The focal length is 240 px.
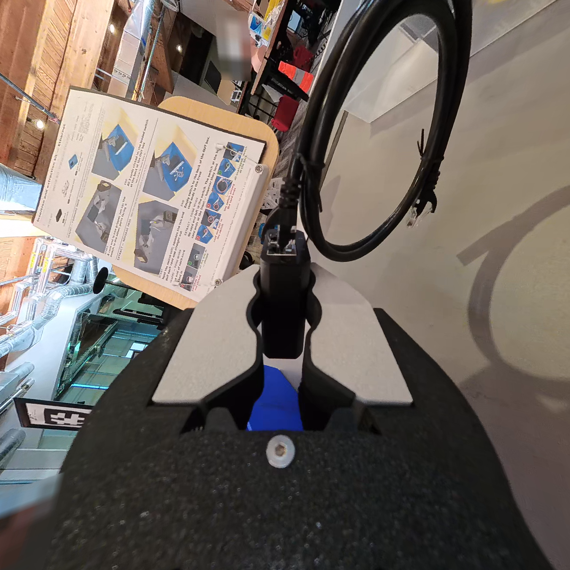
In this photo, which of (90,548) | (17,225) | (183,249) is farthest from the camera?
(17,225)

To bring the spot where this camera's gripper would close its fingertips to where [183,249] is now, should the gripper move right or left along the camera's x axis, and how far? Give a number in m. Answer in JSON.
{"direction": "left", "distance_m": 0.176}

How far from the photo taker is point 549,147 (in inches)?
6.16

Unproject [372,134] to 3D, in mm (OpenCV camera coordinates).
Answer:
(130, -224, 355)

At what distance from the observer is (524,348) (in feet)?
0.458

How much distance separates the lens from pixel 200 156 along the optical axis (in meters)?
0.403

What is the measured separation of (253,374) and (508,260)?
0.186 metres

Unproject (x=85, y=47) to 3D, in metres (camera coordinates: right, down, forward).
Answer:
(-3.153, -3.743, 3.771)

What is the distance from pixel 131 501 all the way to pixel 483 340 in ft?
0.646

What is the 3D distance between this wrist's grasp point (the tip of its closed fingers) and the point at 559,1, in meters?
0.288

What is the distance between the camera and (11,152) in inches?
113.67

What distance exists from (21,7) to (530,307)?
501.7cm

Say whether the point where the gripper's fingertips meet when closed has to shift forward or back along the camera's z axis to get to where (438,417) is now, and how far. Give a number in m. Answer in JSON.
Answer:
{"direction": "back", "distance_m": 0.085}

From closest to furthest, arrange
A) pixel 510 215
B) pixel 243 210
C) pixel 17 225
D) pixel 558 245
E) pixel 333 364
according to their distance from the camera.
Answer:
1. pixel 333 364
2. pixel 558 245
3. pixel 510 215
4. pixel 243 210
5. pixel 17 225

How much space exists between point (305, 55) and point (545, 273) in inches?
201.58

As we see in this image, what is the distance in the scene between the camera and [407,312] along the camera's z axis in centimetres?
21.6

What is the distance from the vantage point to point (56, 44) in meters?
3.529

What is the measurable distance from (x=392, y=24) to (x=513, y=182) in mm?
155

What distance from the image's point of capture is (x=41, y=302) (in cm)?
410.2

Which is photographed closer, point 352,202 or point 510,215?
point 510,215

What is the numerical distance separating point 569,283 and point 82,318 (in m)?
6.553

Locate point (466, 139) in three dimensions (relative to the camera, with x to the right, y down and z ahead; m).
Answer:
(0.161, -0.129, 0.213)

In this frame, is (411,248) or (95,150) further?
(95,150)

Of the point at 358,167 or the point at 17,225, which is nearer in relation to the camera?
the point at 358,167

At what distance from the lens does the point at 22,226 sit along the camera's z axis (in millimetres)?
3131

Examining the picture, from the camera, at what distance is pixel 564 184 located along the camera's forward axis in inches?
5.70

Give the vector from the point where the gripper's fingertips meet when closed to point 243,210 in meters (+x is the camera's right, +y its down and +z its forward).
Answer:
(-0.063, -0.107, 0.231)
